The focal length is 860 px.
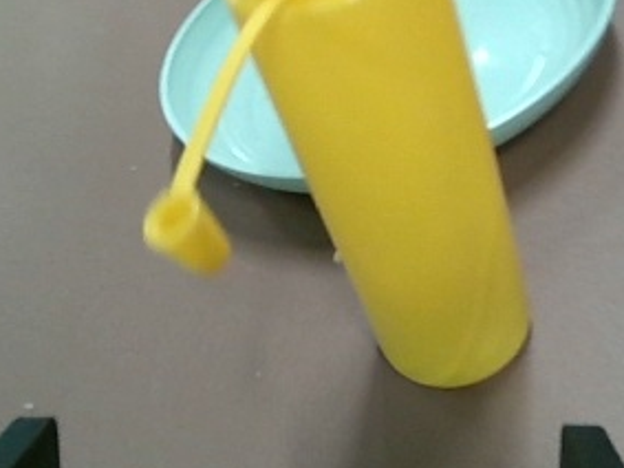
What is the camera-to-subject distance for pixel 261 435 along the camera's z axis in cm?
26.5

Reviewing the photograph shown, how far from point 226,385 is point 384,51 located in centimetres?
14.5

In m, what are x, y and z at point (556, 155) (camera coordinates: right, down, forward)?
(0.088, -0.028, 0.300)

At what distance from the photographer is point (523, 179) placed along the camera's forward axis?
0.298 meters

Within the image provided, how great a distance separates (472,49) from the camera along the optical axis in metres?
0.345

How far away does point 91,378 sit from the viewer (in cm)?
30.3

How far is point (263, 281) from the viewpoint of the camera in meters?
0.307

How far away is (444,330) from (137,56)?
0.902 feet

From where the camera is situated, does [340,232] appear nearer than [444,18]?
No

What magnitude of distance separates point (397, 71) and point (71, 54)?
336 millimetres

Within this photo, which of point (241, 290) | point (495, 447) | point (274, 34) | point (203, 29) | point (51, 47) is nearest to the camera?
point (274, 34)

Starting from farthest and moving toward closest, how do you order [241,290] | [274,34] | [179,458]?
[241,290] → [179,458] → [274,34]

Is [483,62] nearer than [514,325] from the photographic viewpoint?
No

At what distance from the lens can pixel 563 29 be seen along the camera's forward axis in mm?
330

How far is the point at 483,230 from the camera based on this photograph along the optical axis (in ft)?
0.710

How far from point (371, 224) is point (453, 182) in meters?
0.022

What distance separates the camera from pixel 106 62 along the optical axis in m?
0.450

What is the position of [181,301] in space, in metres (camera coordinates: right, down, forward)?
(-0.046, 0.023, 0.313)

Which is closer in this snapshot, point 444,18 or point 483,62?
point 444,18

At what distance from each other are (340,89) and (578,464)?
3.39 inches

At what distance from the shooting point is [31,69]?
18.58 inches

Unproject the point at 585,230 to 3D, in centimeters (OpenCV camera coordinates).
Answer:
(8.9, -0.1, 27.5)

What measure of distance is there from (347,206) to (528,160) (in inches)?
4.84
